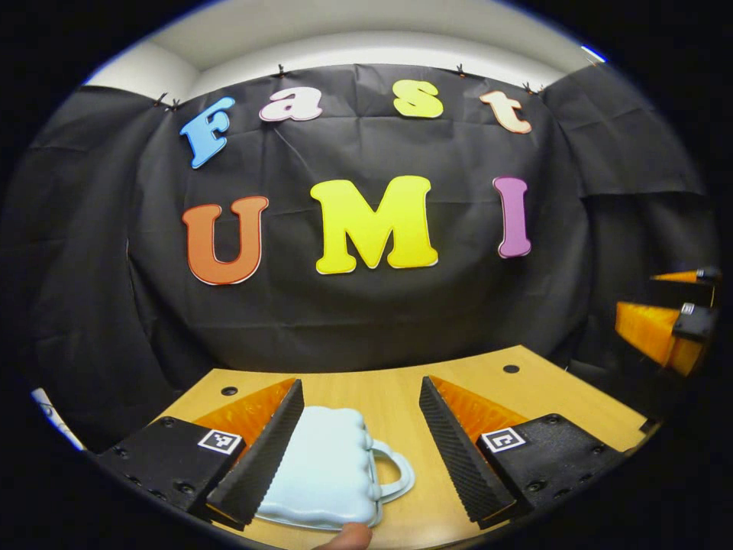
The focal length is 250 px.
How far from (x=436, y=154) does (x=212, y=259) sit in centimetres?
77.5

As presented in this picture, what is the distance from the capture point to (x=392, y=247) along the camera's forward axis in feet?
2.135

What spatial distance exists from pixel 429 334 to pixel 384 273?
0.245 m

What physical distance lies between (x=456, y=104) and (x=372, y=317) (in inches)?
35.21

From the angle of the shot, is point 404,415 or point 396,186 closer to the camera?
point 404,415

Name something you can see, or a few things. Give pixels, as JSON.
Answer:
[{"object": "closed pale-blue suitcase", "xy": [326, 473]}]

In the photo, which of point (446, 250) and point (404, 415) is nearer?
point (404, 415)

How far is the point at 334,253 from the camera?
0.649m

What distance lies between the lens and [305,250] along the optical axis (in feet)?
2.130

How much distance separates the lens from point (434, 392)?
0.380 ft

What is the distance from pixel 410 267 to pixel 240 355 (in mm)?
608

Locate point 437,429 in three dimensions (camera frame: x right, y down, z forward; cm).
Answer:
(3.5, 8.7, 9.5)

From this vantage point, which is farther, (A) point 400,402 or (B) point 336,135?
(B) point 336,135

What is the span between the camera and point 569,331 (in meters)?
0.662

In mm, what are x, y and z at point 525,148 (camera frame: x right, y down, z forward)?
(581, -530, 639)

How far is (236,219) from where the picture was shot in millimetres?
645

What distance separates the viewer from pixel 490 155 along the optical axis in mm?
644

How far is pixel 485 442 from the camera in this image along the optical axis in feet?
0.196
